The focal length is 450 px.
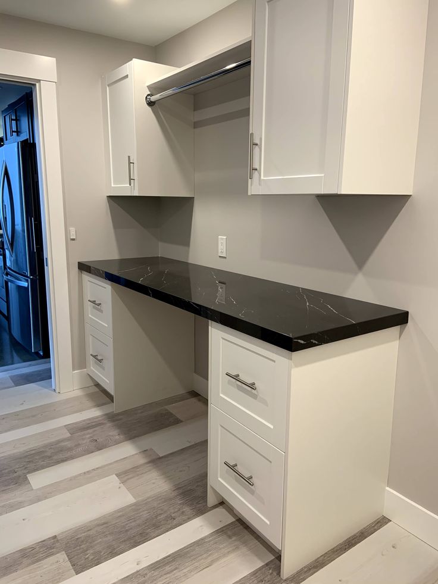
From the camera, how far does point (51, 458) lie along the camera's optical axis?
2309 mm

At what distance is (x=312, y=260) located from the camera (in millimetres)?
2086

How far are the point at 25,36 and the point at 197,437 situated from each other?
2.53 metres

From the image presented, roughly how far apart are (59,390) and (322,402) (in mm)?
2124

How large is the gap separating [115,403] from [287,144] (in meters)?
1.89

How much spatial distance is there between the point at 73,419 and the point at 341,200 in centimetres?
199

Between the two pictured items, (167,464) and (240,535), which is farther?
(167,464)

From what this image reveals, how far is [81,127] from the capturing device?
289 cm

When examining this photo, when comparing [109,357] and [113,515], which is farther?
[109,357]

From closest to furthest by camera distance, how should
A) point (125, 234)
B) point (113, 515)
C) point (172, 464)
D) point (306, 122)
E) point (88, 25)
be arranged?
1. point (306, 122)
2. point (113, 515)
3. point (172, 464)
4. point (88, 25)
5. point (125, 234)

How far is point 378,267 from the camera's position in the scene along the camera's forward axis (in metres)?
1.80

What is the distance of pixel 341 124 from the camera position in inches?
57.5

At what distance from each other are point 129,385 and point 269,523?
1463 millimetres

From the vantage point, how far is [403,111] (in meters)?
1.57

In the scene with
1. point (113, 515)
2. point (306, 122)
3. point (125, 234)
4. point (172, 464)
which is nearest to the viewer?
point (306, 122)

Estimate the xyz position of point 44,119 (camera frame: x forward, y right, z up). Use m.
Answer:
(2.73, -1.06, 1.05)

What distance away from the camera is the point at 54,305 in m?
2.98

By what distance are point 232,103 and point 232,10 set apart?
0.47m

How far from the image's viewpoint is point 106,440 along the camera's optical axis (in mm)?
2490

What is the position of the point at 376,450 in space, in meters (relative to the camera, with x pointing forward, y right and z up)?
(1.80, 0.63, -0.64)

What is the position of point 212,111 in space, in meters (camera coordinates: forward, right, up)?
(2.58, -0.04, 1.04)

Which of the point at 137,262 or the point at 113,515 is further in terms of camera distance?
the point at 137,262

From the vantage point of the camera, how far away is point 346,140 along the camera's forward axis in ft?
4.79
